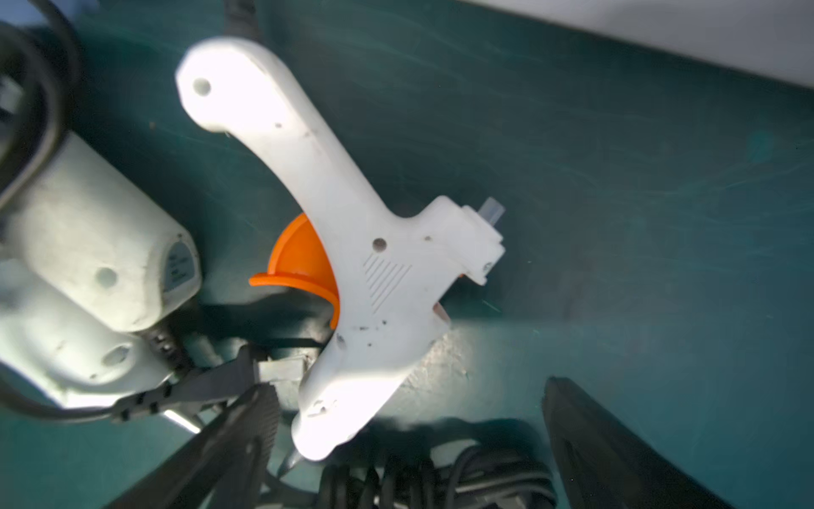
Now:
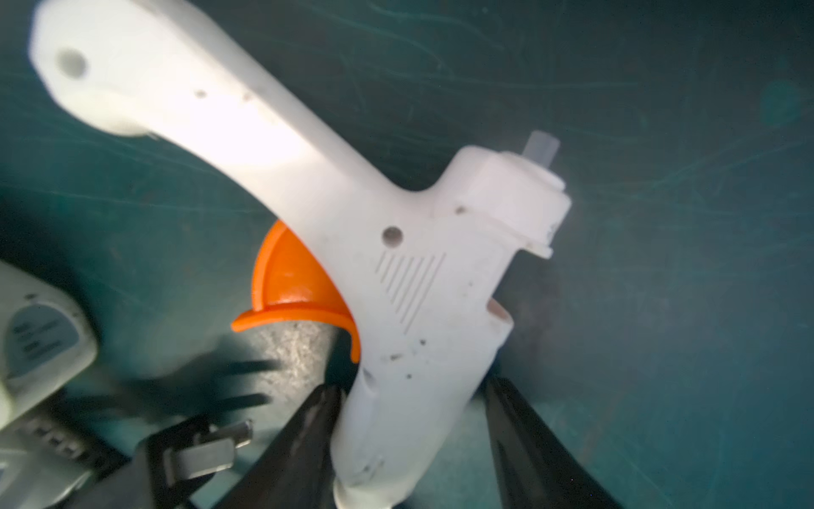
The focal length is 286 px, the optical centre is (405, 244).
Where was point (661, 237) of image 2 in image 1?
[669, 237]
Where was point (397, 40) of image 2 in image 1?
[497, 72]
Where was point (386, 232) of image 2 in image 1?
moved
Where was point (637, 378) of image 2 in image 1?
[643, 348]
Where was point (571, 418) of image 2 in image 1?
[589, 375]
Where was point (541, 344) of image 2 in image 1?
[573, 312]
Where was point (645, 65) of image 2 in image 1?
[668, 110]
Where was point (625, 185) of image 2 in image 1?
[646, 195]
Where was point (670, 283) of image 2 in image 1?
[673, 273]
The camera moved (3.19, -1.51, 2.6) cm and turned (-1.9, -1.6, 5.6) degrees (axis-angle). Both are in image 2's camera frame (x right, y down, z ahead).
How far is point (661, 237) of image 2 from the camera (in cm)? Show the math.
Match in image 1: (669, 237)
Lens distortion: small
With the camera's turn undone = (669, 237) rotated by (1.9, 1.6, -5.6) degrees = (682, 200)
Shift in y = 200 - 237 = -37 px
Pixels from centre = 200 - 244 = -44 px
Depth = (focal length * move down - pixels from centre * move ahead) / shift = (286 * (-1.51) - (-44) * 2.6) / (-37) = (-431.86 - (-114.4)) / (-37) = -317.46 / (-37) = 8.6 cm
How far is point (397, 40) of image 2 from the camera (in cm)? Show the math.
Match in image 1: (497, 72)
Lens distortion: small, but non-square pixels can throw off triangulation
Estimated depth: about 7.3 cm
